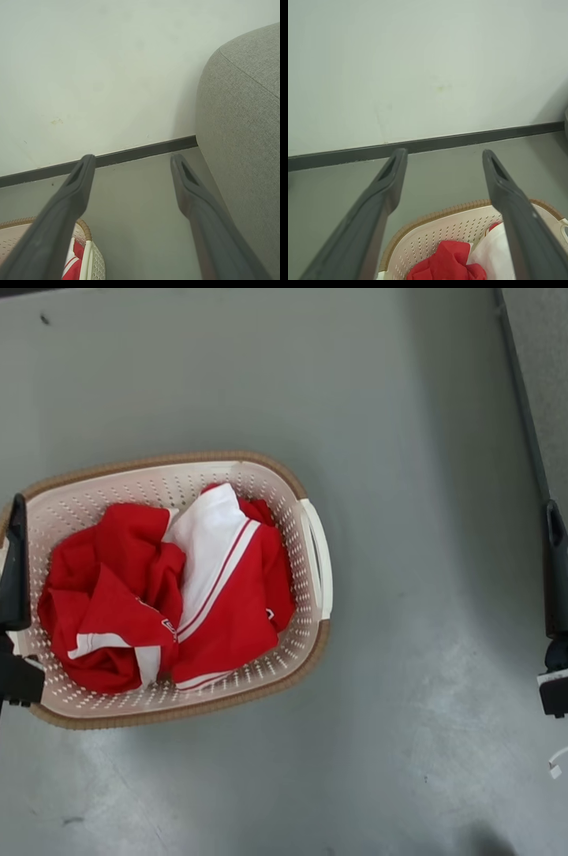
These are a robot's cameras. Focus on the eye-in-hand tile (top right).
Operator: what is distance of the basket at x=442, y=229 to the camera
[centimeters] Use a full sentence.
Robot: The z-distance from the camera to the basket at x=442, y=229 is 31.0 cm.
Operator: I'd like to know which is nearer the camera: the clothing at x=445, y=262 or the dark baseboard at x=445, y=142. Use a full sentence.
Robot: Of the two, the clothing at x=445, y=262 and the dark baseboard at x=445, y=142, the one nearest the camera is the clothing.
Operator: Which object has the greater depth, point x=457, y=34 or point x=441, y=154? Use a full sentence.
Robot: Of the two, point x=457, y=34 and point x=441, y=154, the farther is point x=441, y=154.
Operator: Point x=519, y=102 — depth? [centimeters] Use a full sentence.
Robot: By my estimate, point x=519, y=102 is 50.8 cm from the camera.
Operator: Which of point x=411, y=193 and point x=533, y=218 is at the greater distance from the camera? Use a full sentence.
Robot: When point x=411, y=193 and point x=533, y=218 are compared by camera distance, the farther is point x=411, y=193.
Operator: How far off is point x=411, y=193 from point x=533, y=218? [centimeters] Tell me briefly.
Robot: The 3D distance between point x=533, y=218 and point x=411, y=193 comes to 42.6 cm.
